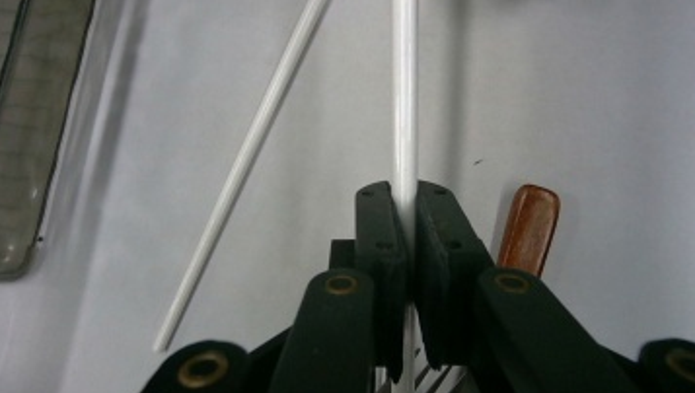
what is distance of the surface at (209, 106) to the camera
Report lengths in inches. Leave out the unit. 6.7
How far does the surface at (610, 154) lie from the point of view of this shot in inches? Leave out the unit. 6.0
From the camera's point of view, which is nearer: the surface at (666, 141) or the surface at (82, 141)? surface at (666, 141)
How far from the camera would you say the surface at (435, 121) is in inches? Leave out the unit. 6.3
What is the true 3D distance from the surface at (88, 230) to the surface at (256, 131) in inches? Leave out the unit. 3.0
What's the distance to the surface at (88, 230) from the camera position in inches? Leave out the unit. 6.6
